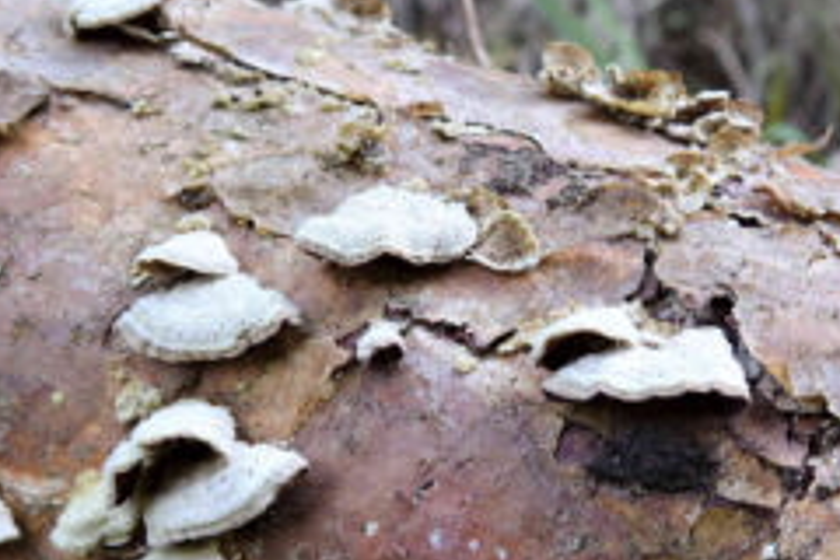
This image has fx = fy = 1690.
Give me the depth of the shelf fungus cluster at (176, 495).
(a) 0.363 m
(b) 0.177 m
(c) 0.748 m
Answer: (b)
